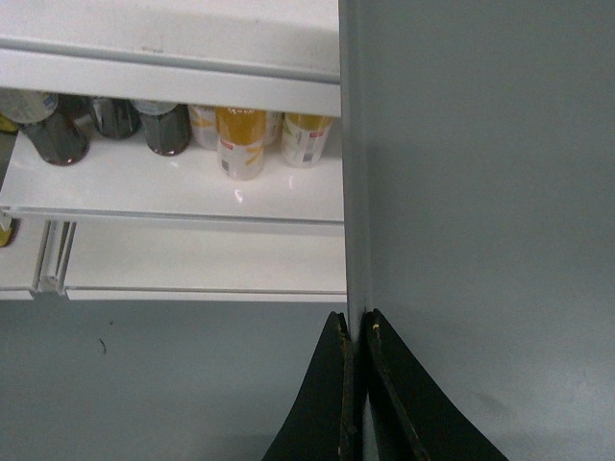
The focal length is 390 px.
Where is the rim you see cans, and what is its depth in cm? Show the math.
Pixel: (241, 138)
Endpoints: (217, 143), (264, 143)
Apparent size = 264 − 217 = 47 px
Real size ≈ 6.2 cm
Depth = focal length × real size ÷ apparent size = 390 × 6.2 ÷ 47 = 51.4 cm
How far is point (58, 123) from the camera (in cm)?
47.8
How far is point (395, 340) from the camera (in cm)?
8.4
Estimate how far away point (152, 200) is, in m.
0.547
